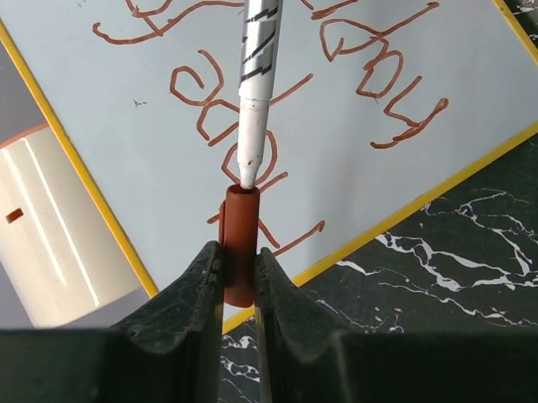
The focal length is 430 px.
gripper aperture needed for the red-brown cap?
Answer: 1 cm
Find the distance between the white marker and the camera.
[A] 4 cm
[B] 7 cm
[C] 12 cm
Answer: [C] 12 cm
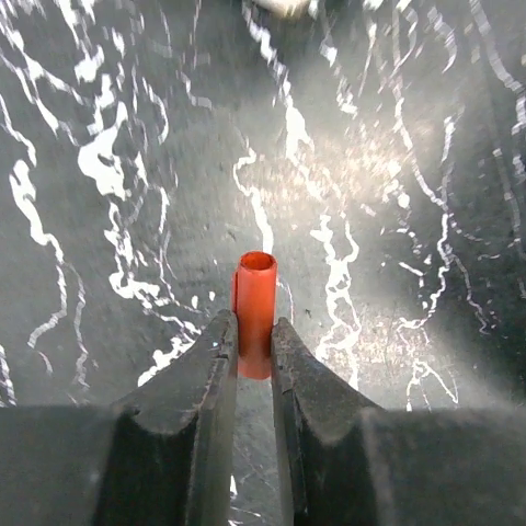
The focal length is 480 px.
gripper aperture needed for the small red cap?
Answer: 1 cm
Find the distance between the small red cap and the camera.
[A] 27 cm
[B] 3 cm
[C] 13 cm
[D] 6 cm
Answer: [C] 13 cm
